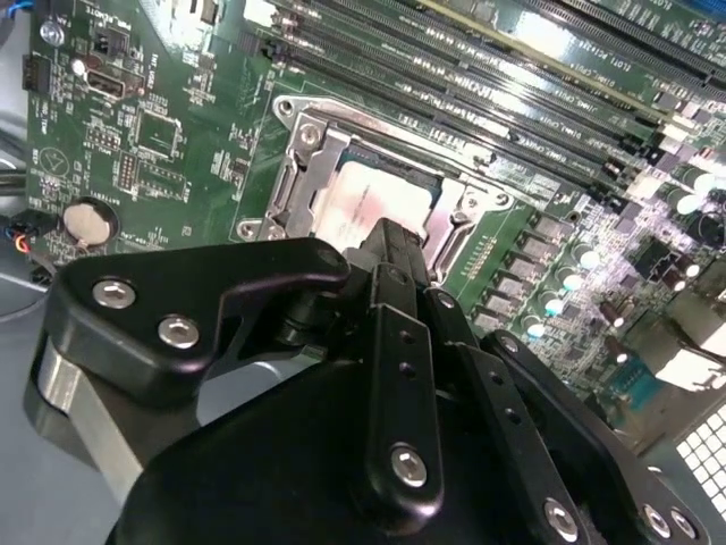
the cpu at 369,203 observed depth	18 centimetres
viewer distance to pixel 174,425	7 centimetres
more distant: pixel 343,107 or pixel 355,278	Pixel 343,107
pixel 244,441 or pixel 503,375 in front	Pixel 244,441
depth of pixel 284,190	18 centimetres
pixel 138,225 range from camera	20 centimetres
